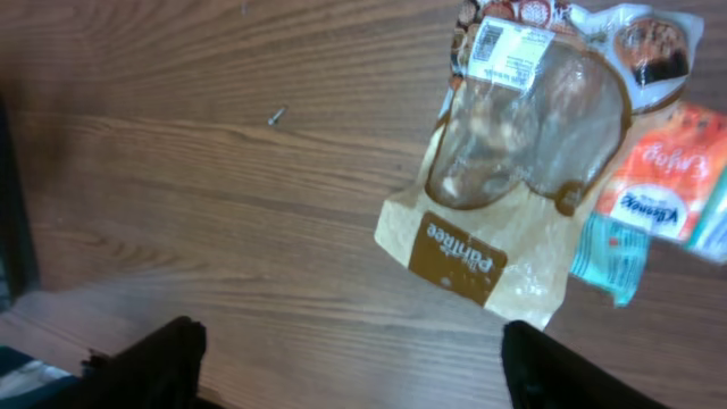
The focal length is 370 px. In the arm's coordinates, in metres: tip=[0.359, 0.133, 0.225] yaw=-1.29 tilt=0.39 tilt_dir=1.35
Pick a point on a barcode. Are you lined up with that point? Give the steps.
Barcode: pixel (493, 32)
Going straight down, the gripper lands at: (451, 191)
Error right in the image ≈ 0.020 m
Error up in the image ≈ 0.110 m
Image right, in the arm's axes = (cos(yaw), sin(yaw)) = (cos(-1.29), sin(-1.29)) = (0.277, -0.961)
Image up, in the arm's axes = (-sin(yaw), cos(yaw)) = (0.961, 0.277)
Move = error right * image right + error up * image up = 0.020 * (0.277, -0.961) + 0.110 * (0.961, 0.277) = (0.111, 0.011) m
Target = tip + move = (0.359, 0.133) + (0.111, 0.011) = (0.470, 0.144) m
Distance to move = sqrt(0.111^2 + 0.011^2) = 0.112 m
Lined up (within 0.02 m)? 0.112 >= 0.02, so no
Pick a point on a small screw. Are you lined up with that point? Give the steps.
Small screw: pixel (281, 111)
Going straight down, the gripper lands at: (451, 191)
Error right in the image ≈ -0.168 m
Error up in the image ≈ 0.057 m
Image right, in the arm's axes = (cos(yaw), sin(yaw)) = (cos(-1.29), sin(-1.29)) = (0.277, -0.961)
Image up, in the arm's axes = (-sin(yaw), cos(yaw)) = (0.961, 0.277)
Move = error right * image right + error up * image up = -0.168 * (0.277, -0.961) + 0.057 * (0.961, 0.277) = (0.008, 0.177) m
Target = tip + move = (0.359, 0.133) + (0.008, 0.177) = (0.367, 0.310) m
Distance to move = sqrt(0.008^2 + 0.177^2) = 0.177 m
Lined up (within 0.02 m)? 0.177 >= 0.02, so no
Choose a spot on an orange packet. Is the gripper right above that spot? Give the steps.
Orange packet: pixel (654, 197)
Going straight down, the gripper lands at: (451, 191)
Error right in the image ≈ 0.120 m
Error up in the image ≈ 0.009 m
Image right, in the arm's axes = (cos(yaw), sin(yaw)) = (cos(-1.29), sin(-1.29)) = (0.277, -0.961)
Image up, in the arm's axes = (-sin(yaw), cos(yaw)) = (0.961, 0.277)
Move = error right * image right + error up * image up = 0.120 * (0.277, -0.961) + 0.009 * (0.961, 0.277) = (0.042, -0.113) m
Target = tip + move = (0.359, 0.133) + (0.042, -0.113) = (0.401, 0.020) m
Distance to move = sqrt(0.042^2 + (-0.113)^2) = 0.121 m
Lined up (within 0.02 m)? 0.121 >= 0.02, so no
